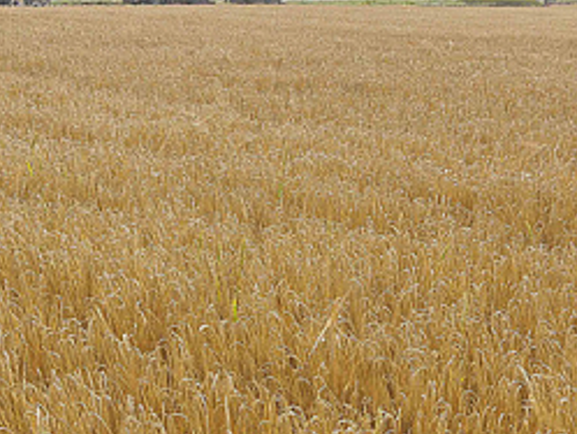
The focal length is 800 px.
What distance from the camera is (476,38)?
23384mm

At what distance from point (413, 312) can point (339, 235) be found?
126cm

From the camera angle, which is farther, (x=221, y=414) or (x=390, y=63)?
(x=390, y=63)

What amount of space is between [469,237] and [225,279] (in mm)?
1681

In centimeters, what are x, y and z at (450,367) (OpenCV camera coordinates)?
(54, 50, 273)

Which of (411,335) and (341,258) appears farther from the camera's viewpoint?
(341,258)

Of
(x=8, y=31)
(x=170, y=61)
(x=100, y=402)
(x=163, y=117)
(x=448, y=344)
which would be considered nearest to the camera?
(x=100, y=402)

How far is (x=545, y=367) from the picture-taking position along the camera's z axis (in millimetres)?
2846

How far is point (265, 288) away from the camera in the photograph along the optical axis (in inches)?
136

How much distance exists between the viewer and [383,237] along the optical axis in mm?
4314

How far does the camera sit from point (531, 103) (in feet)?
34.9

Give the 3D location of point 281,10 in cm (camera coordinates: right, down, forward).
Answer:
(-43, -1102, 4249)

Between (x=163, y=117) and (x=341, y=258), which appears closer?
(x=341, y=258)

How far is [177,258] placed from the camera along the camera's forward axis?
375 centimetres

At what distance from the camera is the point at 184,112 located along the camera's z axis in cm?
896

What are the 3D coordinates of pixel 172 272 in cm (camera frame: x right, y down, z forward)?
(-51, 24, 346)

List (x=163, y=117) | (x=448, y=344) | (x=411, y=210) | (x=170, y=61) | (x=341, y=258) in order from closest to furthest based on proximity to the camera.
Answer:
(x=448, y=344) < (x=341, y=258) < (x=411, y=210) < (x=163, y=117) < (x=170, y=61)

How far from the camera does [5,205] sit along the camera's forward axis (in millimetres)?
4635

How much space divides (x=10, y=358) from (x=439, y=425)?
1426 mm

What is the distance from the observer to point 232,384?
246cm

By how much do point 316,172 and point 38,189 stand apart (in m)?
2.16

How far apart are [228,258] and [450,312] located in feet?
3.74

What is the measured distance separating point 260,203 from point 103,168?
142 centimetres
